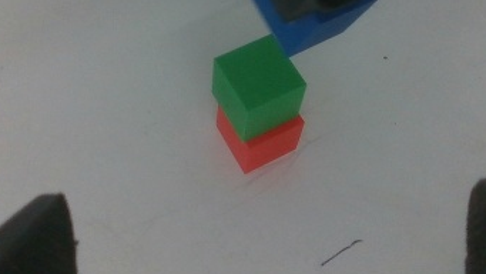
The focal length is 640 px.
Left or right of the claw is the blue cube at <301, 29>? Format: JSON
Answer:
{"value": "right"}
